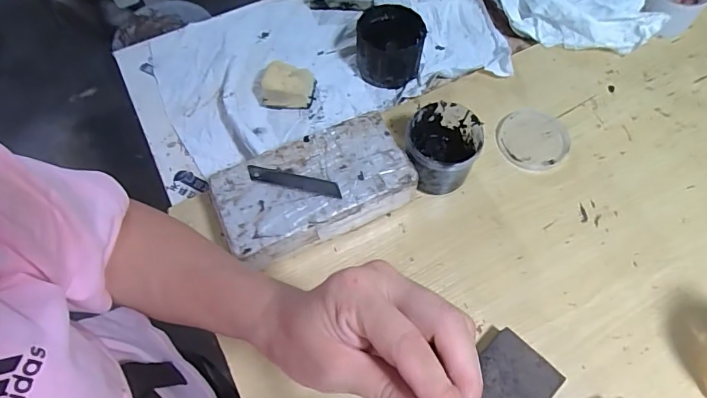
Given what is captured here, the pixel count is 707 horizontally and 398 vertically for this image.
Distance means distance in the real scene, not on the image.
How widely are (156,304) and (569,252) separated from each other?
422 millimetres

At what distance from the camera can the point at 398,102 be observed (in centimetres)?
62.1

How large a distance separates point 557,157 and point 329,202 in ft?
0.952

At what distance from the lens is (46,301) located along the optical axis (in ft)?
0.904

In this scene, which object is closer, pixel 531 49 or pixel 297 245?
pixel 297 245

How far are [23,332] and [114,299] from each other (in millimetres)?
125

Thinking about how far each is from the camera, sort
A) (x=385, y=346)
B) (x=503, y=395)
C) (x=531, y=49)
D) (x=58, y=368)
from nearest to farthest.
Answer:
(x=385, y=346) → (x=58, y=368) → (x=503, y=395) → (x=531, y=49)

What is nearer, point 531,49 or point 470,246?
point 470,246

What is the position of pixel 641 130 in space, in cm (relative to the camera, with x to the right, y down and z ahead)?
(36.1, -8.6, 58.7)

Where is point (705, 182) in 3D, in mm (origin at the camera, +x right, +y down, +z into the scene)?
(417, -19, 555)

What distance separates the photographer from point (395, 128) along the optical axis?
591 mm

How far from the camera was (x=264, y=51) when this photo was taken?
2.141 feet

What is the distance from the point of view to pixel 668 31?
62.9 cm

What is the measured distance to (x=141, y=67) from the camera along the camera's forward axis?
648 mm

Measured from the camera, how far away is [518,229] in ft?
1.737

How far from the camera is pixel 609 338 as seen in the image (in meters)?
0.477

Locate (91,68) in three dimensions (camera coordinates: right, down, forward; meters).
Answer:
(-0.933, -0.463, 1.666)

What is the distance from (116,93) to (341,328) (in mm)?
1745

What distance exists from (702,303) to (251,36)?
63.3 cm

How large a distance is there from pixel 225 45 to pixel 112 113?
125.6cm

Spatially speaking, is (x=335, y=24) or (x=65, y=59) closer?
(x=335, y=24)

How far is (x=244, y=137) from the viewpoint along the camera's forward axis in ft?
1.844

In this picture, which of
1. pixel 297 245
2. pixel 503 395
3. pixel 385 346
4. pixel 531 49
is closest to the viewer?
pixel 385 346
